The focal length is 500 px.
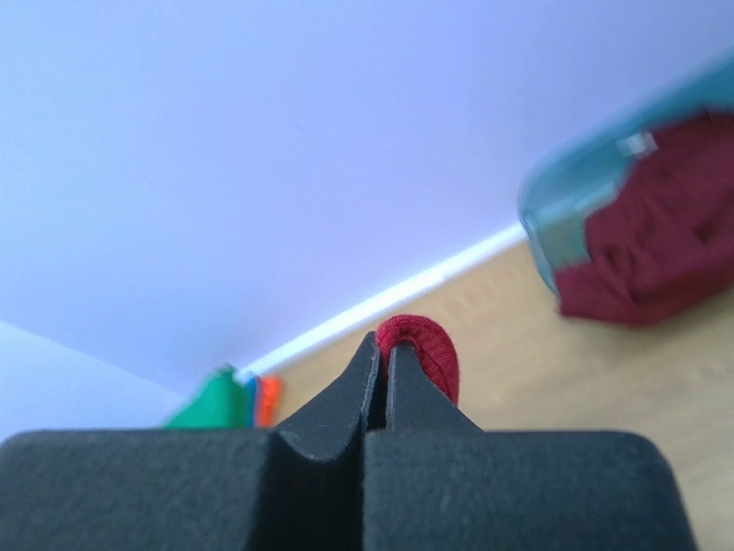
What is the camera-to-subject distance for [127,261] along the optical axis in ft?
2.636

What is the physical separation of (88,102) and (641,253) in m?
0.648

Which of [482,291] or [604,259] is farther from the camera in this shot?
[482,291]

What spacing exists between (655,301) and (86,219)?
0.742 metres

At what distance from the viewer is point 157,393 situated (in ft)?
3.429

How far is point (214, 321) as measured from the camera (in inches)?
36.19

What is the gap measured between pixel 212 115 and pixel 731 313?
24.58 inches

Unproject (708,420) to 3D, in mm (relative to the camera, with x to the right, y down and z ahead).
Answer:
(326, 139, 447)

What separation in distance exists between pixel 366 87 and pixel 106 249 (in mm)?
472

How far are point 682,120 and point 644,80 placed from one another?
0.069 meters

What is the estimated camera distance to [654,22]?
0.534 meters

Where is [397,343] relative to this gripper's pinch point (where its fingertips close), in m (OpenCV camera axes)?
(0.001, -0.003, -0.019)

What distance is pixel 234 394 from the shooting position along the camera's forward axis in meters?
0.861

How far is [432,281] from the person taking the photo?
804 mm

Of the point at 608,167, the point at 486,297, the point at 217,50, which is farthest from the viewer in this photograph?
the point at 486,297

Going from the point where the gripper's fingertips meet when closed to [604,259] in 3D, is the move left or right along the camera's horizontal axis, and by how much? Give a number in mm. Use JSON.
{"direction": "right", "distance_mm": 241}

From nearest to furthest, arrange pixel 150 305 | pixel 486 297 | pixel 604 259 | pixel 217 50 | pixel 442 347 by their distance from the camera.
pixel 442 347 < pixel 604 259 < pixel 217 50 < pixel 486 297 < pixel 150 305

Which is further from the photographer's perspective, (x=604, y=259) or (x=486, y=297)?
(x=486, y=297)

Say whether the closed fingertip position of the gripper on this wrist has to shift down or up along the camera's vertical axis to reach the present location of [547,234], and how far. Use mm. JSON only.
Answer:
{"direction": "up", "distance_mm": 74}

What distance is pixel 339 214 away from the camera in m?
0.740

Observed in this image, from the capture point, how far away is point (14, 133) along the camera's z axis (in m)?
0.636

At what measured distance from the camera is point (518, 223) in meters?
0.742

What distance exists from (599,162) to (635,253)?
0.179m

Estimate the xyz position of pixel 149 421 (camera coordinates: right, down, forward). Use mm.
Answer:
(-421, 285, 1003)

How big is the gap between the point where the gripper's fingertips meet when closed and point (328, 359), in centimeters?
73.9

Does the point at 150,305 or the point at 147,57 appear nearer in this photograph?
the point at 147,57

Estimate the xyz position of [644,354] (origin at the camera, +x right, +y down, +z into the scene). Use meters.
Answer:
(0.304, 0.087, 0.521)
